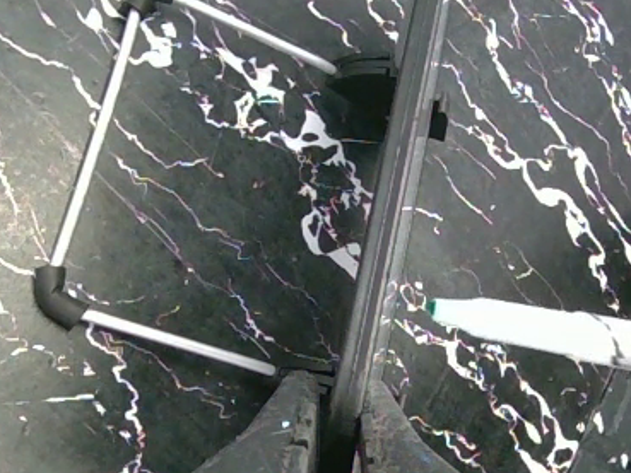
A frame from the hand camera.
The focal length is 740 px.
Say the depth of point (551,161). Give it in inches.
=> 18.6 inches
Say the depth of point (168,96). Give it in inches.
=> 13.3 inches
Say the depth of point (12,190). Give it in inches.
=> 11.4 inches
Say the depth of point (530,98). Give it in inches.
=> 18.8 inches
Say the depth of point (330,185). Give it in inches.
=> 14.7 inches
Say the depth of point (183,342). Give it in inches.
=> 12.1 inches
